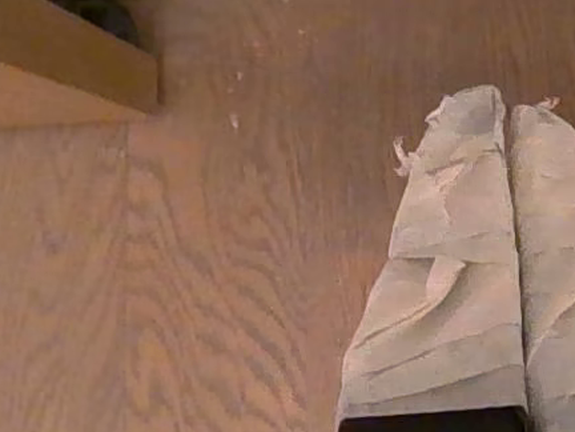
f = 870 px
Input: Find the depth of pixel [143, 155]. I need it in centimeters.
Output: 67 centimeters.
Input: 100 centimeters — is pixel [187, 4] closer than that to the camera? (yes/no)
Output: Yes.
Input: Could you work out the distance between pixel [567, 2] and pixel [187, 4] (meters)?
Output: 0.28 meters.
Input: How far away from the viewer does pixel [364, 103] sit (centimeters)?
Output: 63 centimeters.
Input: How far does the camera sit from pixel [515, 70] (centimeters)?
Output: 61 centimeters.
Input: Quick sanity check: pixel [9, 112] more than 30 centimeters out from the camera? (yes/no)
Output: Yes.
